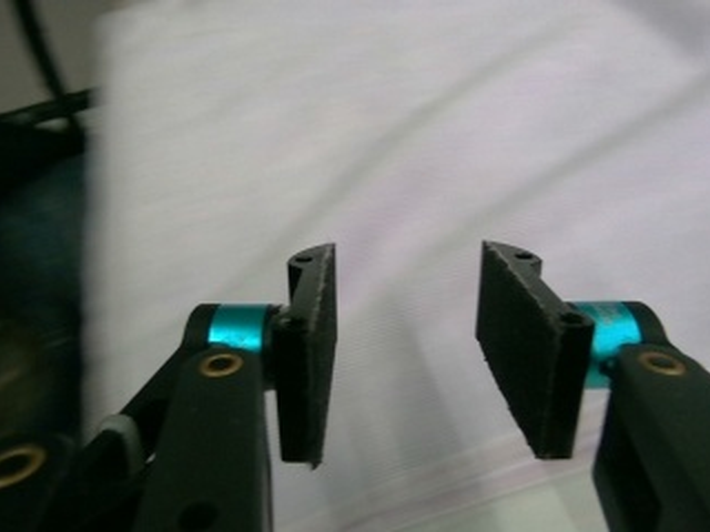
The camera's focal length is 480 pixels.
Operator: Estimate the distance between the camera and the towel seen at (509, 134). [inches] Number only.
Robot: 8.3
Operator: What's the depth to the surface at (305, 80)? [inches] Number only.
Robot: 10.0
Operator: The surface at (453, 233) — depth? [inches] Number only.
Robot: 7.3
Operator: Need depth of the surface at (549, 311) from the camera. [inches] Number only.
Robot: 3.0
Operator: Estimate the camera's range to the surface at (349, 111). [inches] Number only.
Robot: 9.2
